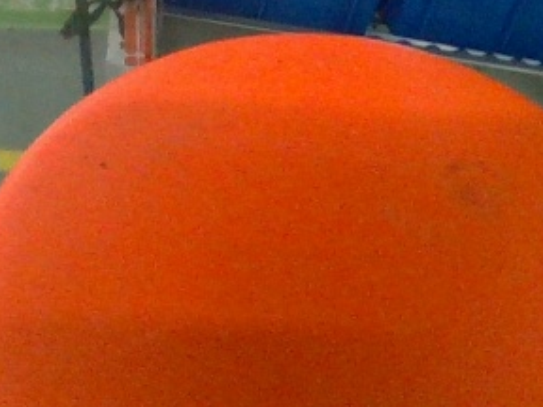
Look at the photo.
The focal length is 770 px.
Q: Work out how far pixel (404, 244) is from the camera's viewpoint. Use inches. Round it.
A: 3
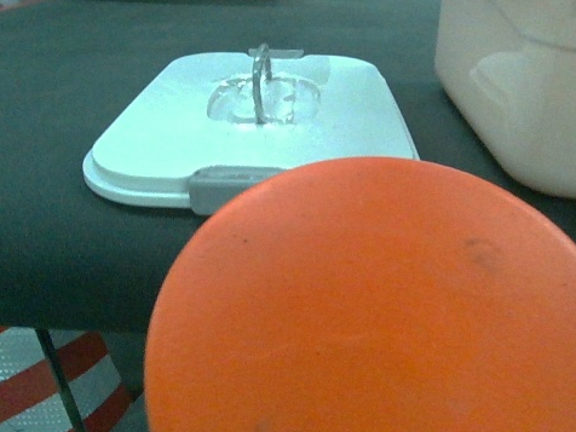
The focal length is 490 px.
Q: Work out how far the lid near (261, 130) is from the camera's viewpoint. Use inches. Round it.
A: 16
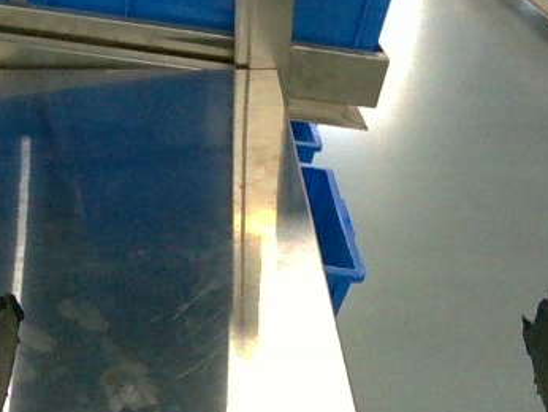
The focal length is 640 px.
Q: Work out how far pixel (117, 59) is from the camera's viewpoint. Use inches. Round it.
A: 29
